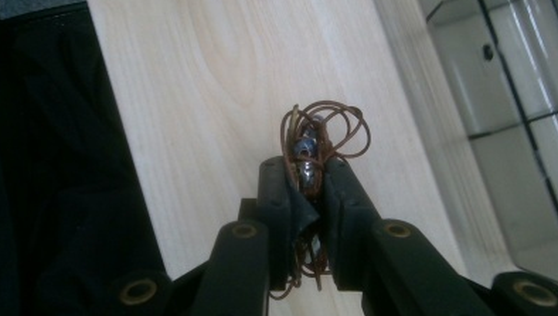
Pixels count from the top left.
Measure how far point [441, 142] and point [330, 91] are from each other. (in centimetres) About 6.0 cm
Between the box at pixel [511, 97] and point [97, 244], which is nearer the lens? The box at pixel [511, 97]
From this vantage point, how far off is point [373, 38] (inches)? About 6.1 in
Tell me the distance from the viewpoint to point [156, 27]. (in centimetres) About 15.8 cm
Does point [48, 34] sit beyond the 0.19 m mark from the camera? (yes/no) Yes
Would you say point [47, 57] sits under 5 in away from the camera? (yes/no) No
